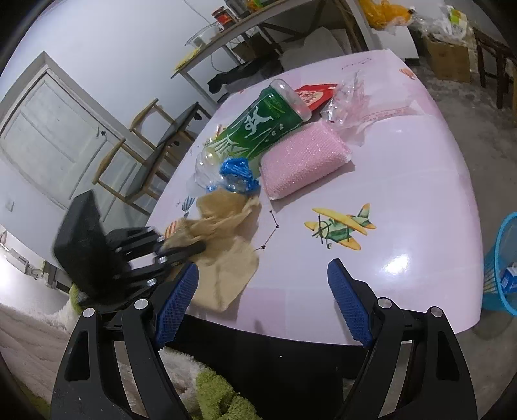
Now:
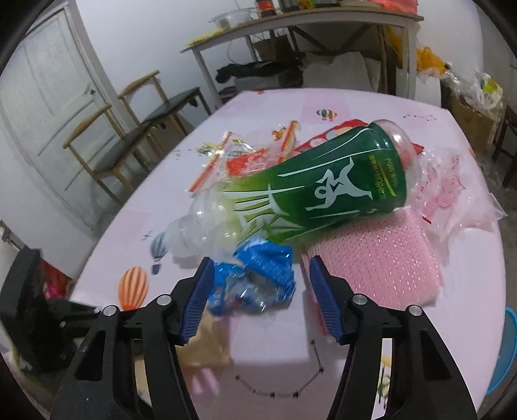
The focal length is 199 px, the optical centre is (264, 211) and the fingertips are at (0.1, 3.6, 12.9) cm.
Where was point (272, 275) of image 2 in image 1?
[238, 172]
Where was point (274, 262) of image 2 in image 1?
[236, 166]
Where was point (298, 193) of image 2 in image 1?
[238, 131]
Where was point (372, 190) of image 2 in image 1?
[271, 115]
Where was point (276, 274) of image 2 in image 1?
[239, 171]
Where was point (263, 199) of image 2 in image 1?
[225, 141]
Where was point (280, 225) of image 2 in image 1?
[237, 151]
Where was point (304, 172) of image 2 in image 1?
[239, 121]
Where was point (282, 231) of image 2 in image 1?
[240, 153]
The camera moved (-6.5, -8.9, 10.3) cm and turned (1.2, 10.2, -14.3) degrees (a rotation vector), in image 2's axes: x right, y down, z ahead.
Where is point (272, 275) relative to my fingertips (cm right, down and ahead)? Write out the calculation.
Match in image 1: (238, 172)
Lens distortion: small
Without the rotation = (238, 172) rotated by (-1.2, -10.2, 14.3) degrees = (212, 165)
Shift in y = 165 - 275 = -110 px
Pixels from centre = 165 - 211 = -46 px
Depth = (focal length × move down - pixels from centre × move ahead) / shift = (199 × (-8.9) - (-46) × 10.3) / (-110) = (-1771.1 - (-473.8)) / (-110) = -1297.3 / (-110) = 11.8 cm
Right of the camera = (x - centre x) × depth / focal length = (272 - 264) × 11.8 / 199 = 0.5 cm
Down from the camera = (y - centre y) × depth / focal length = (275 - 211) × 11.8 / 199 = 3.8 cm
From the fingertips = (right, down, depth) - fingertips = (0.5, 3.8, 11.8) - (0.1, 3.6, 12.9) = (0.4, 0.2, -1.1) cm
Would the fingertips close on that exact spot? yes
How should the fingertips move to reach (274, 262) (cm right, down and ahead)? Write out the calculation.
Match in image 1: (236, 166)
Lens distortion: small
Without the rotation = (236, 166) rotated by (-1.2, -10.2, 14.3) degrees = (211, 159)
Shift in y = 159 - 262 = -103 px
Pixels from centre = 159 - 211 = -52 px
Depth = (focal length × move down - pixels from centre × move ahead) / shift = (199 × (-8.9) - (-52) × 10.3) / (-103) = (-1771.1 - (-535.6)) / (-103) = -1235.5 / (-103) = 12.0 cm
Right of the camera = (x - centre x) × depth / focal length = (274 - 264) × 12.0 / 199 = 0.6 cm
Down from the camera = (y - centre y) × depth / focal length = (262 - 211) × 12.0 / 199 = 3.1 cm
From the fingertips = (right, down, depth) - fingertips = (0.6, 3.1, 12.0) - (0.1, 3.6, 12.9) = (0.5, -0.5, -0.9) cm
Would the fingertips close on that exact spot? yes
